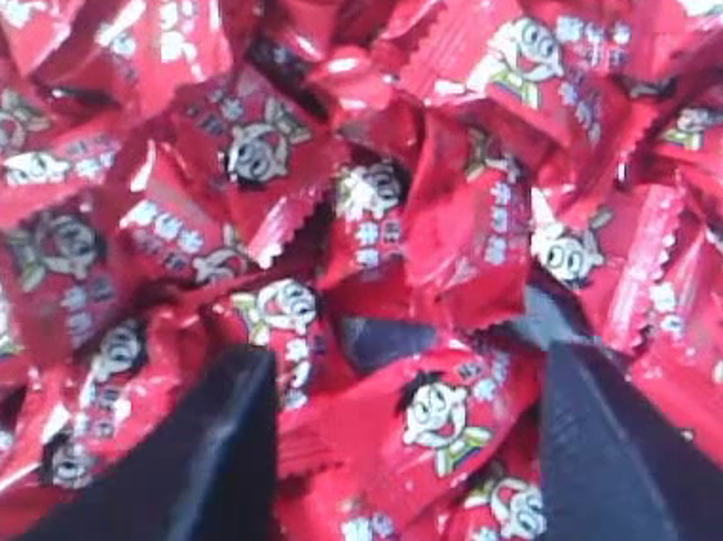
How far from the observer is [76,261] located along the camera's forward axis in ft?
0.490

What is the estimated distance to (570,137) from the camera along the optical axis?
0.489ft

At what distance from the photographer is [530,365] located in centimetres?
16.9

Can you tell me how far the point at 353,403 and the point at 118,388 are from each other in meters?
0.039

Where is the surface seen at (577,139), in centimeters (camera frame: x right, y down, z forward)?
(3.5, -2.1, 15.0)

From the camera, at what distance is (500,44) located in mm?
148

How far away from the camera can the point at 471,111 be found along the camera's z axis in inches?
5.95

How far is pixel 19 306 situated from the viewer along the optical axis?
0.488 ft

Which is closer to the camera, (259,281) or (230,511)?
(230,511)

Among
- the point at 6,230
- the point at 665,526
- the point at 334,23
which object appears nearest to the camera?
the point at 665,526

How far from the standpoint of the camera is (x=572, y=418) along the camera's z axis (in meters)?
0.102

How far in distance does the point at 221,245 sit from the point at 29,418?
44 millimetres

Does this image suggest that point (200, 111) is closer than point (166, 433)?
No

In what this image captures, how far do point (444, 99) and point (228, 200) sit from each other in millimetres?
45

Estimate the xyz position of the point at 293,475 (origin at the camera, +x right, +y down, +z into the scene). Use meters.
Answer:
(-0.011, 0.034, 0.165)

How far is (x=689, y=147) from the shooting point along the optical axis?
0.160 m

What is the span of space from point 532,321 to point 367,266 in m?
0.033

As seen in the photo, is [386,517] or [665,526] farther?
[386,517]

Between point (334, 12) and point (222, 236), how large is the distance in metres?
0.045

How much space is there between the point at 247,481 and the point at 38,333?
2.57 inches

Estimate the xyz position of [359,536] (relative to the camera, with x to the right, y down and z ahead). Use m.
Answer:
(0.000, 0.043, 0.162)

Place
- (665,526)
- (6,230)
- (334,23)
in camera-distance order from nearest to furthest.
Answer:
(665,526) → (6,230) → (334,23)

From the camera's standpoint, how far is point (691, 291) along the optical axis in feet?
0.511
